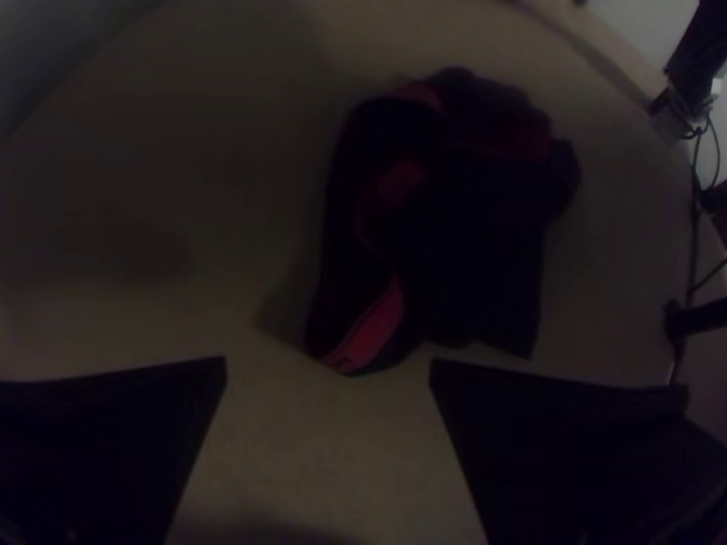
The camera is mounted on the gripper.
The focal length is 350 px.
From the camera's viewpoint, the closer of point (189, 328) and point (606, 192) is point (189, 328).
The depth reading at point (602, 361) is 0.244 m.
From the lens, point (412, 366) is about 0.225 m away.
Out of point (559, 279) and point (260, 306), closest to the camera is point (260, 306).
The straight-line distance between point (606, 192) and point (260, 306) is 0.352 m.
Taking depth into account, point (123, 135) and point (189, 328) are 0.198 m apart.
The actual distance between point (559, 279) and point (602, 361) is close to 0.085 m.
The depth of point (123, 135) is 0.248 m.
